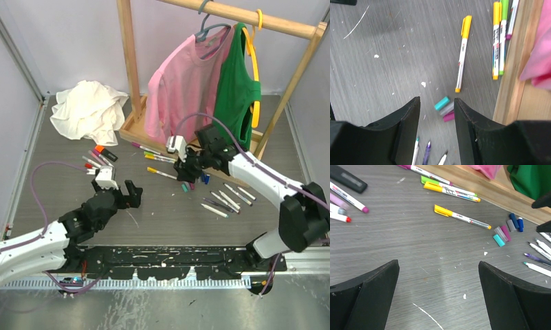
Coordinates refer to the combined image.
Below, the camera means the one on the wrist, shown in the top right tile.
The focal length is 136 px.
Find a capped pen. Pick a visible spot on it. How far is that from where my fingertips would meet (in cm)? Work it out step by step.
Where the fingertips would meet: pixel (436, 100), depth ≈ 14.9 cm
Capped pen: pixel (461, 65), depth ≈ 24.9 cm
Ahead = object depth − fingertip depth = 24.9 − 14.9 = 10.0 cm
Right of the fingertips ≈ 4.4 cm
Down from the fingertips ≈ -5.2 cm
Distance = √(ahead² + right² + down²) = √(10.0² + 4.4² + (-5.2)²) = 12.1 cm
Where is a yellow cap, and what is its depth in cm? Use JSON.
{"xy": [467, 26], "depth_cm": 24.4}
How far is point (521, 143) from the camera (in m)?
0.034
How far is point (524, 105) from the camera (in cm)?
25.6
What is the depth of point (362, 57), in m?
0.262
